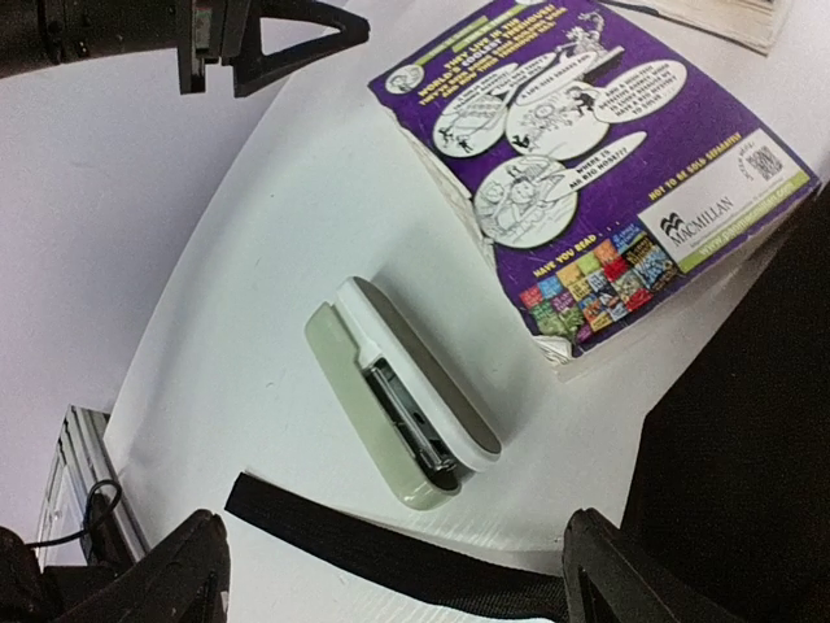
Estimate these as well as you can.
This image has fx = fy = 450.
If the purple paperback located at (590, 182) were knocked straight sideways toward the closer of the photo's left and right edges, which edge would it head for, right or left?
Answer:
right
Going from the top of the image toward the bottom, which do you get to later: the purple paperback located at (590, 182) or the small pale grey-green stapler located at (402, 409)?
Answer:
the small pale grey-green stapler
Using pixel coordinates with the origin at the top-left corner, does the purple paperback located at (590, 182) have a smaller x value than the black webbing strap located at (389, 552)?
Answer:
no
